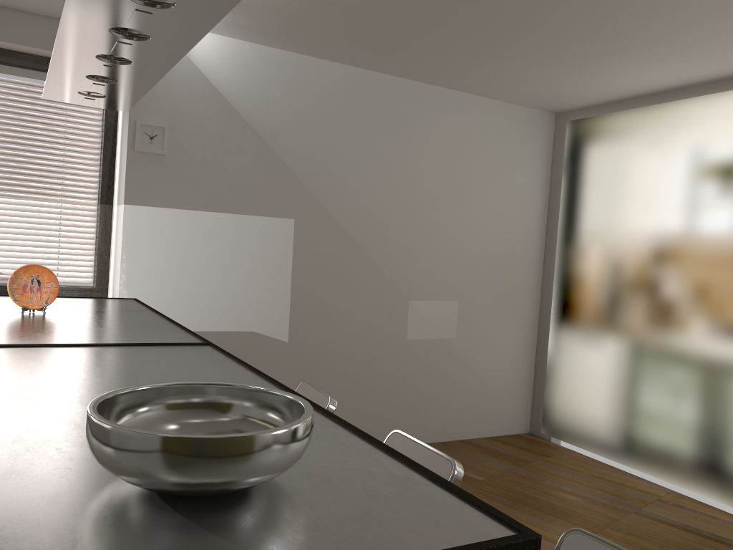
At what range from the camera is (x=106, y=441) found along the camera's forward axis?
776mm

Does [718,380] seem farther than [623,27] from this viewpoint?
Yes

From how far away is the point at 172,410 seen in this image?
102cm

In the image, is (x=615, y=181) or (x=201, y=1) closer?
(x=201, y=1)

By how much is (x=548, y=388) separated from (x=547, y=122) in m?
2.24

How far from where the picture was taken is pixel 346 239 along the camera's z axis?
4.51 metres

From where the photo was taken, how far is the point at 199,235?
4004 millimetres

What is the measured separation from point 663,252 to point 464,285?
4.77 feet

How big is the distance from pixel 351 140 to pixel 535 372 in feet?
8.47

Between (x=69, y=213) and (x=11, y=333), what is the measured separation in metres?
2.10

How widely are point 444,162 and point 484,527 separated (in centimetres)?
427

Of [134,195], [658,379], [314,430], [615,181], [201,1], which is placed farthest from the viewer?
[615,181]

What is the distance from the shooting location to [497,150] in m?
5.13

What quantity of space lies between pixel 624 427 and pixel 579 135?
2.30 metres

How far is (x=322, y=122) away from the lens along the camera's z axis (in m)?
4.36

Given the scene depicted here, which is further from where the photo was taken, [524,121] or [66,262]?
[524,121]

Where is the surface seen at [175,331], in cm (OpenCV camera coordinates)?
(-70, 20, 230)

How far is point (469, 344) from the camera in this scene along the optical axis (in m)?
5.12

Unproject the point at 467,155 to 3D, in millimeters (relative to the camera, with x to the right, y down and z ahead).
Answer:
(795, -941, 4983)

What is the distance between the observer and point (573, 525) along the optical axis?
361cm

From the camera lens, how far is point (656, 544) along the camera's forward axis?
3.44 metres

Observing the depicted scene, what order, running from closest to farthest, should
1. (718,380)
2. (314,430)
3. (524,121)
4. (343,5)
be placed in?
(314,430)
(343,5)
(718,380)
(524,121)

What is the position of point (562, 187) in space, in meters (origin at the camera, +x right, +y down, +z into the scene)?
(1.63, -0.73, 5.27)
